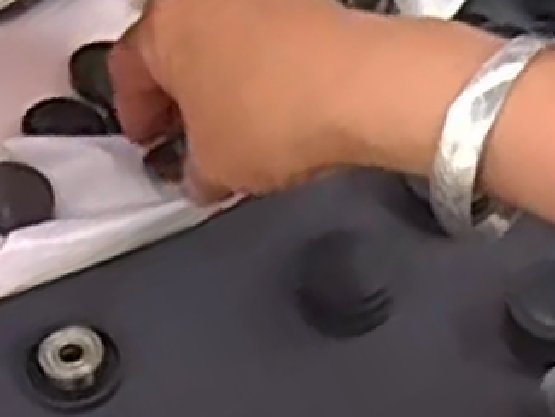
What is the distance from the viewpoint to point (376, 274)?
0.468 meters

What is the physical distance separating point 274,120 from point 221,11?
43 millimetres

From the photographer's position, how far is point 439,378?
445 mm

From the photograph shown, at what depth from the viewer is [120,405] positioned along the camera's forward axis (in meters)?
0.440

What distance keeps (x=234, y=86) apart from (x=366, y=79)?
0.137ft

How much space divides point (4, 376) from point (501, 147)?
0.630 ft

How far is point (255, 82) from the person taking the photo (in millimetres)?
379

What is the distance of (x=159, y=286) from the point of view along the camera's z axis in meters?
0.467

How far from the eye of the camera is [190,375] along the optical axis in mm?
449

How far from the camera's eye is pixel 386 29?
0.368m

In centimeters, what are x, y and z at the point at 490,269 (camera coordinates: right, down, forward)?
(7.5, 2.1, 46.8)

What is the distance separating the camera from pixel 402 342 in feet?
1.494

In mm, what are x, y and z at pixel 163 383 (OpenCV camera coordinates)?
(-39, 59, 447)

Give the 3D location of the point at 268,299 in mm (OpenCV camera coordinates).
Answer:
(-3, 32, 465)

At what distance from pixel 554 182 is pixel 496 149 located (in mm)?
17

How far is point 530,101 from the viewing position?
1.107 feet
